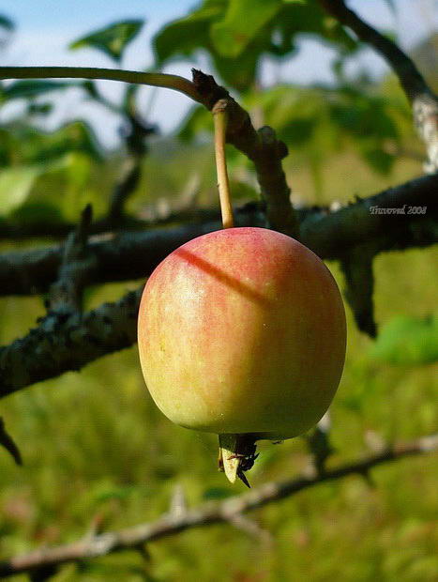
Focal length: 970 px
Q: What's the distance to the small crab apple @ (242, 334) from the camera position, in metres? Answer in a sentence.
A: In camera coordinates, the small crab apple @ (242, 334) has a depth of 0.158 m.
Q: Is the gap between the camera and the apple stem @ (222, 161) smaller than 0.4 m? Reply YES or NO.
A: YES.
